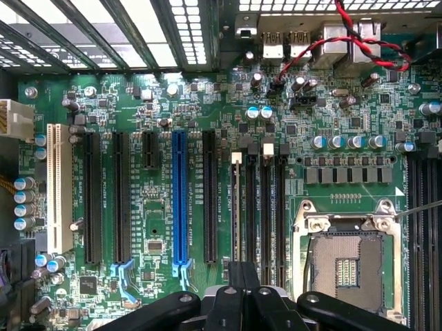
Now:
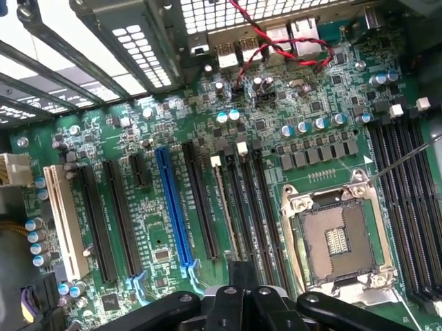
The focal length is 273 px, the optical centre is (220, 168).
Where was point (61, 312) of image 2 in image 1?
[33, 284]
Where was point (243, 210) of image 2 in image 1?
[253, 217]
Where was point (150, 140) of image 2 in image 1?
[169, 120]
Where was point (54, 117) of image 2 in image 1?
[71, 73]
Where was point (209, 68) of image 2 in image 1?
[251, 56]
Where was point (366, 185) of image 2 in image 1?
[392, 219]
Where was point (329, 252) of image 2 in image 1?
[336, 282]
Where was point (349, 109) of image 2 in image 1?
[391, 134]
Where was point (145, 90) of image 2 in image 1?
[176, 64]
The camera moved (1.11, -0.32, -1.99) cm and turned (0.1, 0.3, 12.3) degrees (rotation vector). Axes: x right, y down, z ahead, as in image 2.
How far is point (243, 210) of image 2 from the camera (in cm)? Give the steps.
Same point in image 1: (253, 217)
Lens distortion: small
Corrected for the turn = (253, 217) rotated by (-0.1, -0.3, -12.3) degrees = (261, 209)
Parallax in x = 261 - 243 = 18 px
Pixels from centre = 261 - 220 = 41 px
Depth = (focal length * move right - pixels from centre * move ahead) / parallax = (273 * 1.11 - 41 * (-1.99)) / 18 = (303.03 - (-81.59)) / 18 = 384.62 / 18 = 21.4 cm
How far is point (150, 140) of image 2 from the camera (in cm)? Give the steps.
Same point in image 1: (169, 120)
Lens distortion: small
Corrected for the turn = (169, 120) rotated by (-0.1, -0.3, -12.3) degrees = (159, 133)
Parallax in x = 159 - 150 = 9 px, too small to triangulate
Depth ≈ 21.2 cm
